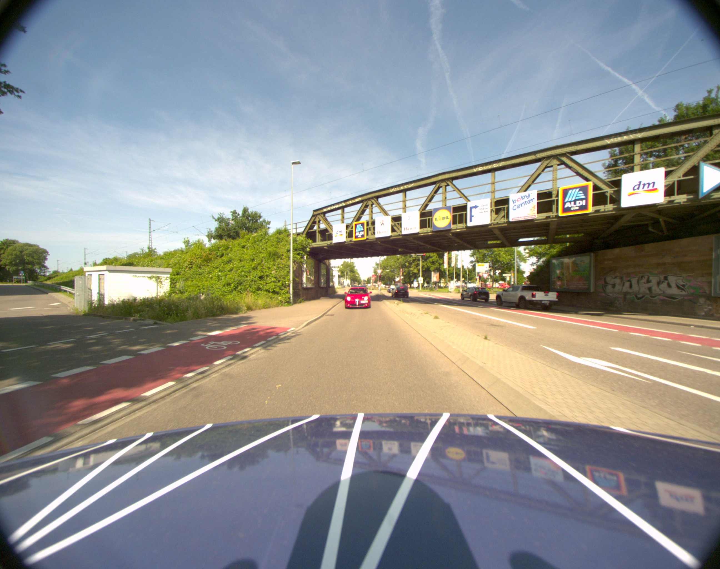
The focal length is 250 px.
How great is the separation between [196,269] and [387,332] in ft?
69.1

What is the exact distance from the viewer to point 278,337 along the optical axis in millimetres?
8187

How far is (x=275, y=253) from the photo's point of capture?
784 inches

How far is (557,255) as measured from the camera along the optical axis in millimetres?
21573

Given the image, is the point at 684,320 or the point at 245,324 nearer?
the point at 245,324

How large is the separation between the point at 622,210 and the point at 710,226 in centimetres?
634

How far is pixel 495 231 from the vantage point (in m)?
14.9

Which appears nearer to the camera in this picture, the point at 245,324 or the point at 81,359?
the point at 81,359

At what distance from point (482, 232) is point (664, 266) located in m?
9.44

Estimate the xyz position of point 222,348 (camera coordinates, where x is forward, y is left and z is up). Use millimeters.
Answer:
(6735, 3696, -1623)

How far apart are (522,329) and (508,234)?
35.5 feet

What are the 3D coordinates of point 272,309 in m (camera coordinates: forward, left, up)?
(15.21, 5.32, -1.35)

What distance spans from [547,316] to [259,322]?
16239 mm

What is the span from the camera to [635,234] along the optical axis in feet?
54.2

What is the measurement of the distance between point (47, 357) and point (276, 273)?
13315mm

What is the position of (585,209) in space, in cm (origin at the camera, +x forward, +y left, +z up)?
(1225, -1087, 376)

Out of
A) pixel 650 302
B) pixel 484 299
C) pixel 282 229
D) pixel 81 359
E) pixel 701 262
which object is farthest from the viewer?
pixel 484 299

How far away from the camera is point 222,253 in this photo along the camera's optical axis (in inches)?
934

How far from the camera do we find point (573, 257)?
63.7ft

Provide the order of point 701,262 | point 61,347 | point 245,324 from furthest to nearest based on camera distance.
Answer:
point 701,262
point 245,324
point 61,347

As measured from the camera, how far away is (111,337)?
7.26 m

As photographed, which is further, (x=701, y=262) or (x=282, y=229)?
(x=282, y=229)

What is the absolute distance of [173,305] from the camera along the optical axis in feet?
36.7
